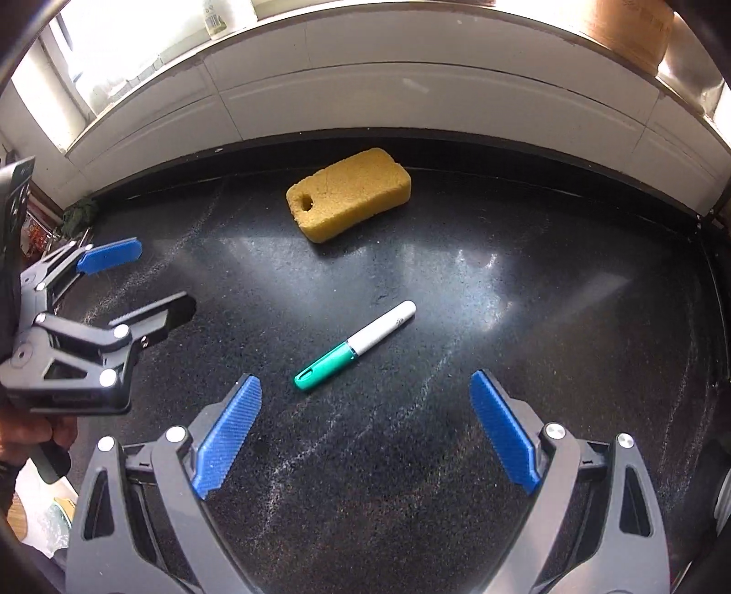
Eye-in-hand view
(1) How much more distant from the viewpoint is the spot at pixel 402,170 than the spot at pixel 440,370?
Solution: Around 1.7 inches, I think.
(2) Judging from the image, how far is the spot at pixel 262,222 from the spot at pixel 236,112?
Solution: Best guess: 5.4 inches.
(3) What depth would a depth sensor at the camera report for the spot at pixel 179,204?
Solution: Roughly 12.2 inches from the viewpoint.
